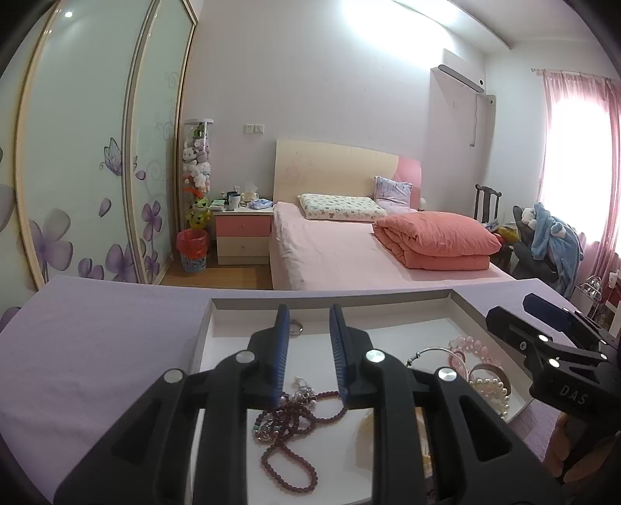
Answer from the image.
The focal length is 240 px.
From the camera, how far is point (x=399, y=275)? [cm]
Answer:
108 cm.
Let me know the depth of point (x=446, y=180). [cm]
Answer:
235 cm.
What depth would a depth sensor at the camera report for point (x=223, y=282)? [cm]
Answer:
164 cm.
Point (x=424, y=297) and point (x=230, y=161): which one is nearer to the camera?
Answer:
Point (x=424, y=297).
Need depth of point (x=268, y=145) from the camera. [cm]
Answer:
189 cm.
Where along the depth axis is point (x=480, y=152), counting from the camera? [cm]
Answer:
230 cm.
